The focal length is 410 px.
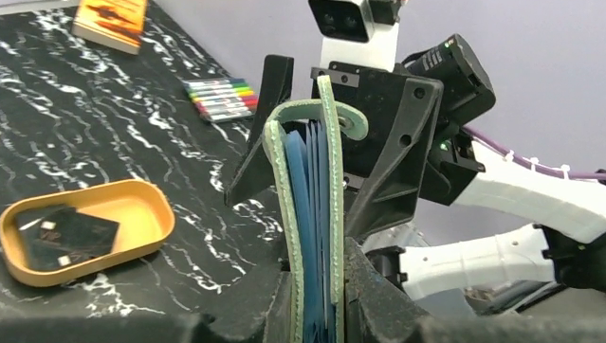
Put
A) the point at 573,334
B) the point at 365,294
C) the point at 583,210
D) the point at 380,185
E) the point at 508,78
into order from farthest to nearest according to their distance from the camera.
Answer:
the point at 508,78
the point at 583,210
the point at 380,185
the point at 365,294
the point at 573,334

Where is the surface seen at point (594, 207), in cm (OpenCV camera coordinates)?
(31.7, 3.9, 42.4)

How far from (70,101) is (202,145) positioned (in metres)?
0.211

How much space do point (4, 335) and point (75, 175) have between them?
2.061 feet

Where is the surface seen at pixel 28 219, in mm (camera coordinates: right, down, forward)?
(-321, 57, 494)

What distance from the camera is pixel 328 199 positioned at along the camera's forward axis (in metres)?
0.106

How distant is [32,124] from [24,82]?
0.083 meters

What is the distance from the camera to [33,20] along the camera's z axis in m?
0.725

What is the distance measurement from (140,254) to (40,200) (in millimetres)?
133

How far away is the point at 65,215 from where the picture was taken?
1.695ft

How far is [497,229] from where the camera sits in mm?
792

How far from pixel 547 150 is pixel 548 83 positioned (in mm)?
115

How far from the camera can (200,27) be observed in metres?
0.932

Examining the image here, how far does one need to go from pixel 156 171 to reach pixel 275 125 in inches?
23.40

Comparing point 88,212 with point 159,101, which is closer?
point 88,212

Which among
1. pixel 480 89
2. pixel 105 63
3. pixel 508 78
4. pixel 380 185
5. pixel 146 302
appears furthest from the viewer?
pixel 105 63

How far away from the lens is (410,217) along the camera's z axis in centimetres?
29.6

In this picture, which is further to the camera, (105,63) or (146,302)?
(105,63)

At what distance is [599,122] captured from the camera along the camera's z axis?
620mm

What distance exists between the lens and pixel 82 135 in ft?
2.082

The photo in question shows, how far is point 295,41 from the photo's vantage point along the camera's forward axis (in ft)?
2.712

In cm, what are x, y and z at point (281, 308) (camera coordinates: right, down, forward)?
(-0.4, 2.7, 8.0)
